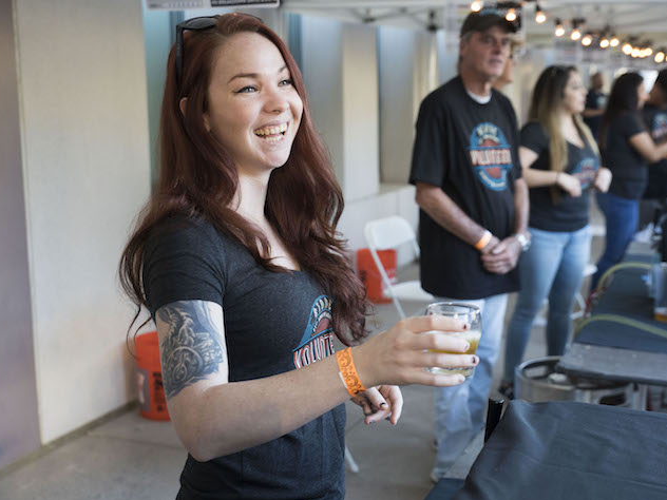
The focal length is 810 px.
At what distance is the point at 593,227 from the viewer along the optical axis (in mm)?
10035

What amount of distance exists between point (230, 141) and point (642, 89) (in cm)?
514

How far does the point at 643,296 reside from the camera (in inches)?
124

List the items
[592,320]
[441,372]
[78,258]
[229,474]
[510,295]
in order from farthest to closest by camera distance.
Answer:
[510,295] > [78,258] > [592,320] > [229,474] > [441,372]

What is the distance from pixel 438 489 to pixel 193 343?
101 centimetres

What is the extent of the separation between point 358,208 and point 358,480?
157 inches

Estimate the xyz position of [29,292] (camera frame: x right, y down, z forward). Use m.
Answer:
(-1.33, 0.19, 3.62)

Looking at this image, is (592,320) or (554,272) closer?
(592,320)

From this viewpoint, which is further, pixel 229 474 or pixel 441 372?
pixel 229 474

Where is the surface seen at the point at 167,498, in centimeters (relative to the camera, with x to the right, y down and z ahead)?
(-68, 102, 334)

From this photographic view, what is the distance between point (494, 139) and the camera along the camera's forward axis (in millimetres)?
3133

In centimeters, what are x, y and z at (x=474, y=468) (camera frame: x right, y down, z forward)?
(21, 32, 119)

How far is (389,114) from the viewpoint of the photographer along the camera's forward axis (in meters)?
8.95

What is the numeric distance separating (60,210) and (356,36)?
420cm

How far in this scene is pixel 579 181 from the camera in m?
3.99

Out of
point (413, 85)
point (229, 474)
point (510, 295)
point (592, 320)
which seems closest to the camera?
point (229, 474)

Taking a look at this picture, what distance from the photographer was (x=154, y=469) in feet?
11.9

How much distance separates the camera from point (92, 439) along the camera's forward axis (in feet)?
12.9

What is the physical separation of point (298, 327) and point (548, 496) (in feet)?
1.46

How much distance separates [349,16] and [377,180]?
1723 millimetres

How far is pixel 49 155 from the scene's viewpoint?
3656 mm

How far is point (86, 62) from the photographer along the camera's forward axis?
3823 mm

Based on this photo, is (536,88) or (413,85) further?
(413,85)
